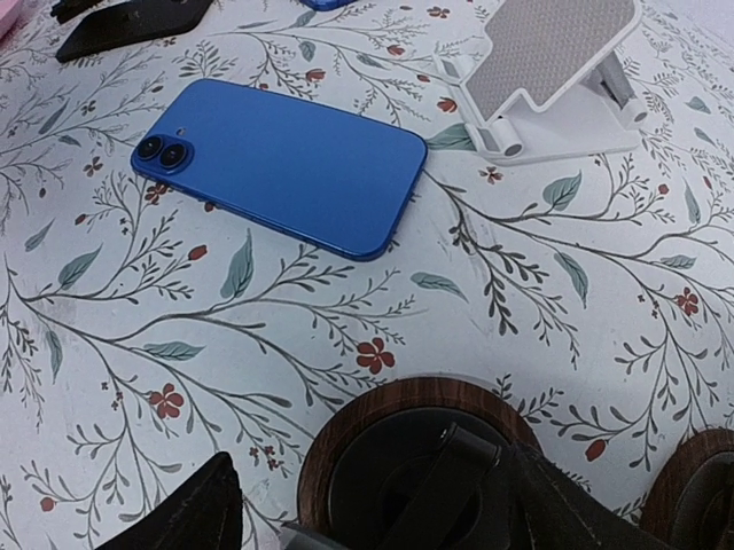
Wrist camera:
**In this image, is the blue phone at x=325, y=174 less than 5.2 centimeters from the tips of the fingers? (yes/no)**
no

